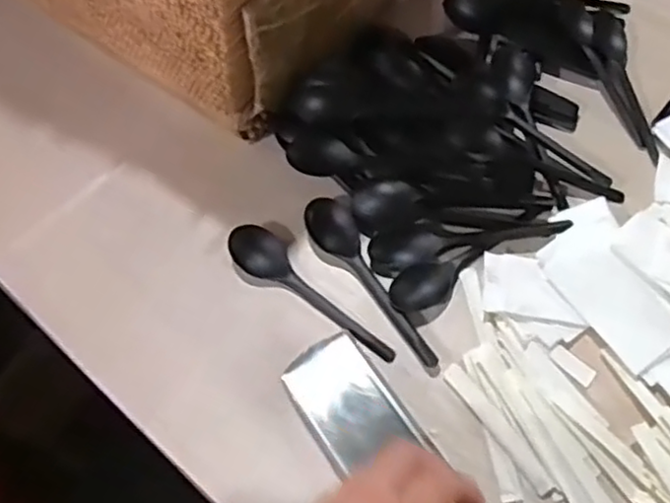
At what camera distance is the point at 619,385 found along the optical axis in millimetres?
427

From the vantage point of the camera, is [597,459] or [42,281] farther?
[42,281]

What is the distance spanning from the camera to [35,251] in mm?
519

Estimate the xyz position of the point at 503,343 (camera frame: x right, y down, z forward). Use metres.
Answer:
(0.113, 0.060, 0.447)

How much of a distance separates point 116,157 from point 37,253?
0.091 meters

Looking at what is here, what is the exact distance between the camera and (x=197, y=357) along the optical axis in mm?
487

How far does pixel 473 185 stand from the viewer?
18.81 inches

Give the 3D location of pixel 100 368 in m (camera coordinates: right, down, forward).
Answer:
(-0.160, 0.078, 0.499)

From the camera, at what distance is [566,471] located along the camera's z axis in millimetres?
410

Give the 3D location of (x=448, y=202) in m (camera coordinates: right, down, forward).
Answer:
(0.083, -0.036, 0.480)

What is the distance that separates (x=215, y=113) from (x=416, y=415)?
26.1 cm

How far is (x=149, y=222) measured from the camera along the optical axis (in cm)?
52.4

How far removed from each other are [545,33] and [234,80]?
26.1 cm

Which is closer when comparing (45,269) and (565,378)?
(565,378)

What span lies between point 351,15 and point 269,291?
0.734 ft

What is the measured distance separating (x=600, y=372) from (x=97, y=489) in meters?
0.700

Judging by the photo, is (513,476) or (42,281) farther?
(42,281)

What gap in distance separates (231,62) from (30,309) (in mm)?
222

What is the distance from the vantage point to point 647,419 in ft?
1.358

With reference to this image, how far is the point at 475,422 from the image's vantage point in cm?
43.2

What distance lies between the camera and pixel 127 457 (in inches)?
36.53
